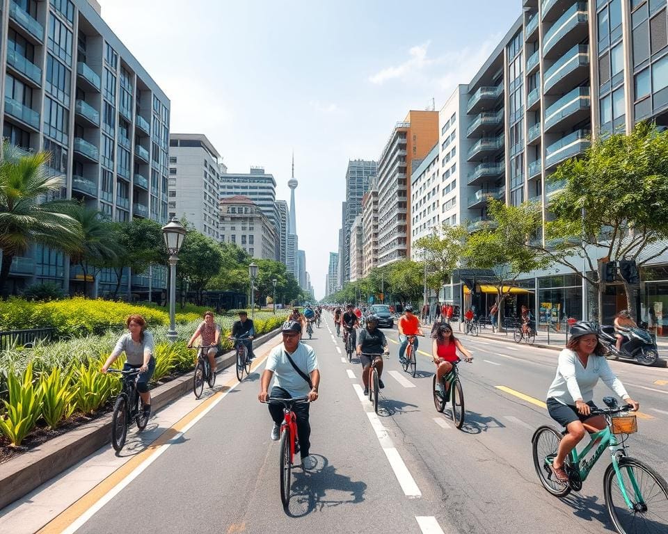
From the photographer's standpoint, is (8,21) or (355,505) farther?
(8,21)

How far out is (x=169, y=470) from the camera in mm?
5047

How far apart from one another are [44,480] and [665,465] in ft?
22.4

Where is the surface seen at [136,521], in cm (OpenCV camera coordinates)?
(-169, 217, 383)

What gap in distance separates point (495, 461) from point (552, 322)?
32.4m

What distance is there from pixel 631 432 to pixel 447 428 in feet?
12.0

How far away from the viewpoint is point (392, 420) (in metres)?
7.27

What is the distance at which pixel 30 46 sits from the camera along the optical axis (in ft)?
108

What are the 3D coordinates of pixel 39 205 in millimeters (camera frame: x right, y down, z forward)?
(-11827, -2472, 18031)

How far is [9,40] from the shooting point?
30.3 meters

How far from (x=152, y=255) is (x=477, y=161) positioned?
138 feet

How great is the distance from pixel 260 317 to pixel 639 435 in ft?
98.8

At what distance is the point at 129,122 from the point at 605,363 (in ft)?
178

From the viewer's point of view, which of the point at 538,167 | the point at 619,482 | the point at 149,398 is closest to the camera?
the point at 619,482

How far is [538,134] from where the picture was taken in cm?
3756

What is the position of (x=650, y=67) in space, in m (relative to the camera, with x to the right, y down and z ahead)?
(17.00, -10.69, 24.09)

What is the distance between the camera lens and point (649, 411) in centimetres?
820

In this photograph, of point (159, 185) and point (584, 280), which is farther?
point (159, 185)

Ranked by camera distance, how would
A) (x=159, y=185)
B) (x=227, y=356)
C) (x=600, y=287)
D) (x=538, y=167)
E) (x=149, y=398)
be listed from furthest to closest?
(x=159, y=185) → (x=538, y=167) → (x=600, y=287) → (x=227, y=356) → (x=149, y=398)

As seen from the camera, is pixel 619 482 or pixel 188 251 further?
pixel 188 251

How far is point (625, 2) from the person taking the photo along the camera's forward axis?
86.2ft

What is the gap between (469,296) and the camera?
1833 inches

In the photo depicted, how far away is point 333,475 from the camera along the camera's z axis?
4.85 meters
